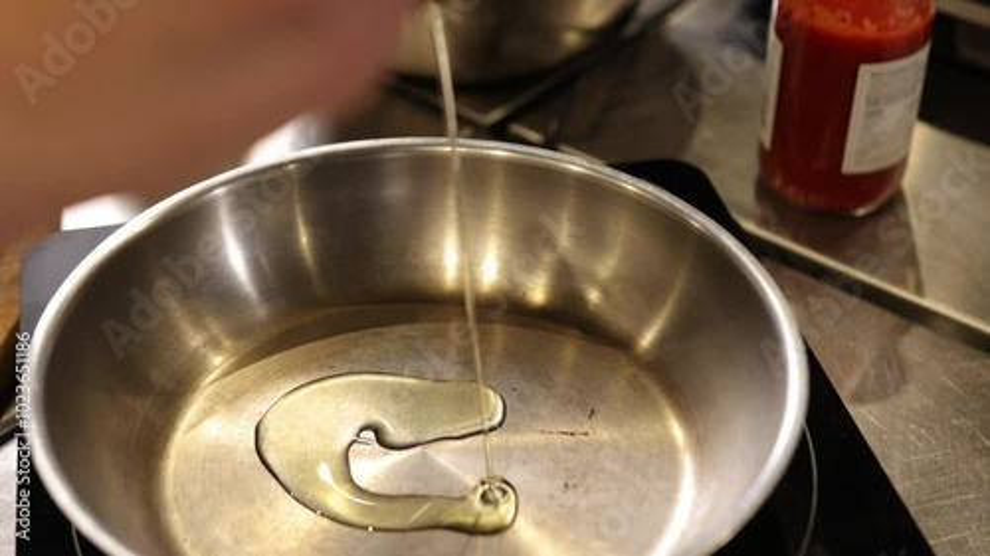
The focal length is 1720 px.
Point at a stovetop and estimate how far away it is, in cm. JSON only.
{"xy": [785, 525], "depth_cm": 59.4}
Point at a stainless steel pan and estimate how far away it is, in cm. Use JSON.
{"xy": [381, 293], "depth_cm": 69.1}
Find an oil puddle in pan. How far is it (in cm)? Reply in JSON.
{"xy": [395, 424], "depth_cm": 63.2}
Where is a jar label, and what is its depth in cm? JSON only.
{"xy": [884, 113], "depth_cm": 70.7}
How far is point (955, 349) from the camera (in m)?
0.690
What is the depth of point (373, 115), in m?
0.822
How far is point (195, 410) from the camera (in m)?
0.643
